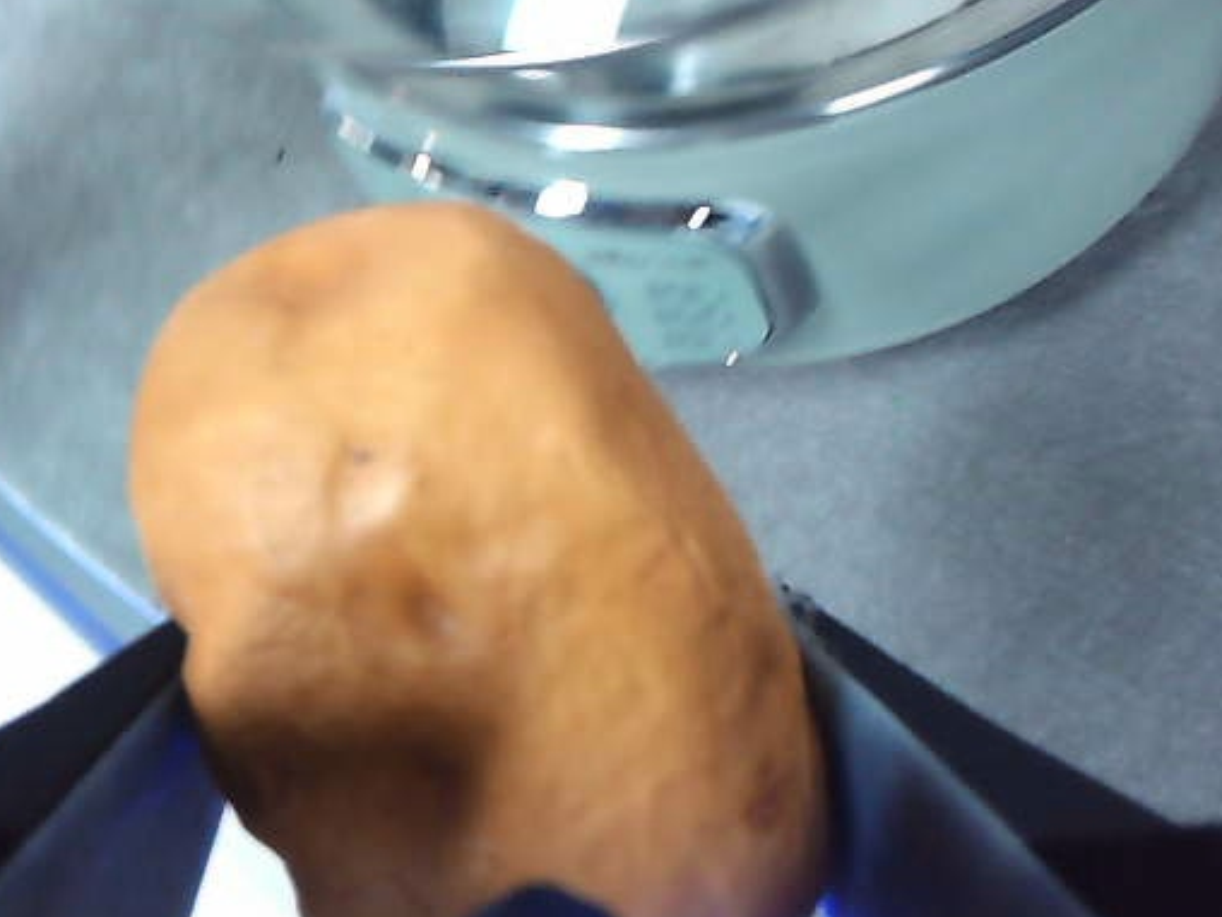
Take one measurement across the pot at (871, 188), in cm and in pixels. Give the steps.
True size ≈ 20.0 cm
Opposite edges: (325, 97), (1215, 97)
Size in the image = 1215 − 325 = 890 px
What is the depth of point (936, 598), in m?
0.28
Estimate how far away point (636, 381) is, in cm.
10.4
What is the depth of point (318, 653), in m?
0.09
